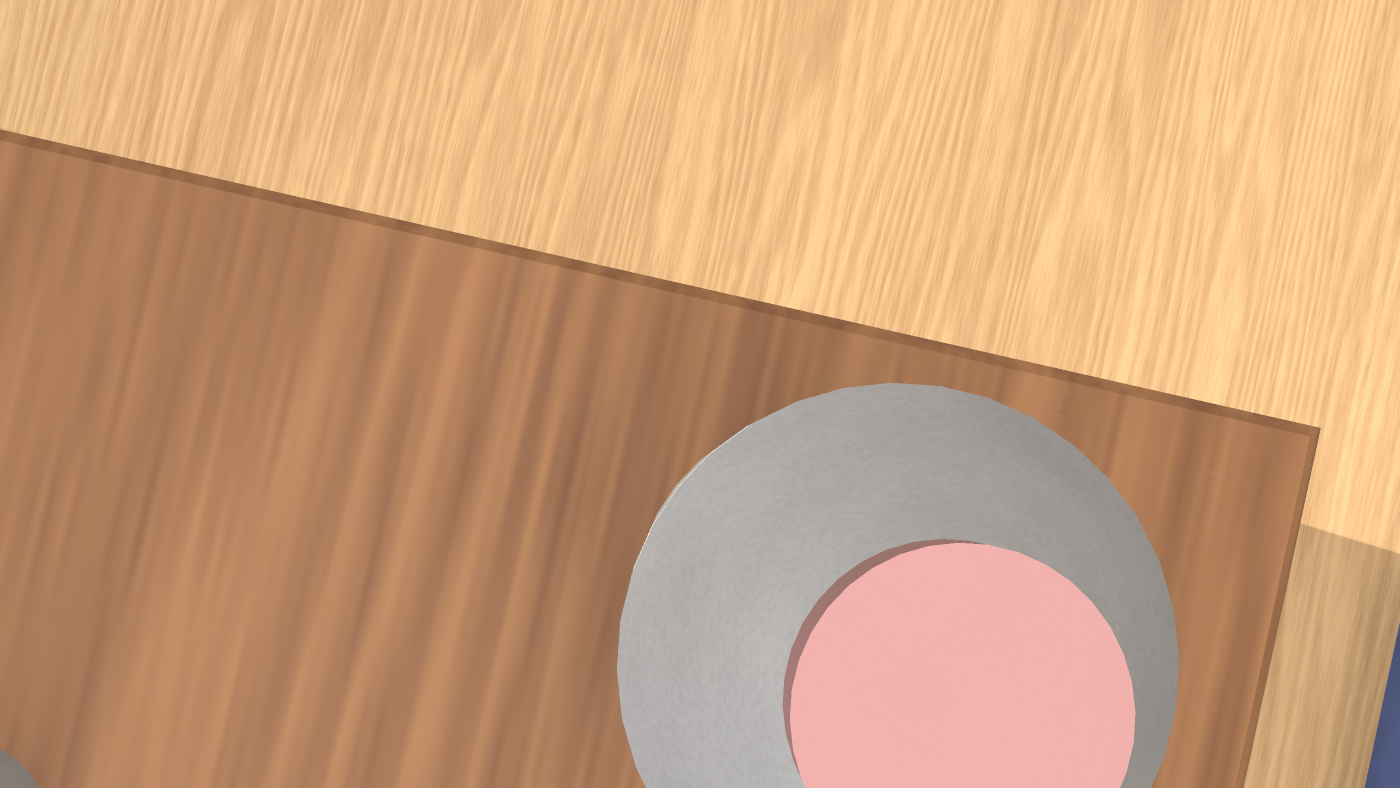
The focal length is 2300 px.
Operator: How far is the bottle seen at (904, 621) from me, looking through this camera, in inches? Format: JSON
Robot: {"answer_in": 7.8}
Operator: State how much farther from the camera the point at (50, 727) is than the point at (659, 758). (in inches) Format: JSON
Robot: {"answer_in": 5.3}
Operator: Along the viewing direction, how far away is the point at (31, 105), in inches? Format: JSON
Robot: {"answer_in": 45.8}
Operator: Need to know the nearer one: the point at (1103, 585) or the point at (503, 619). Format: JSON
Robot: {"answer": "point at (1103, 585)"}
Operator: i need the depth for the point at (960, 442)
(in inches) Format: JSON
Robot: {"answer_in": 9.6}
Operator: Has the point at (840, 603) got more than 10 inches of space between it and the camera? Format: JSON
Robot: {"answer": false}
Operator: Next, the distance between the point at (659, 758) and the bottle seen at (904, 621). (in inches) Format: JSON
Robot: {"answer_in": 2.3}
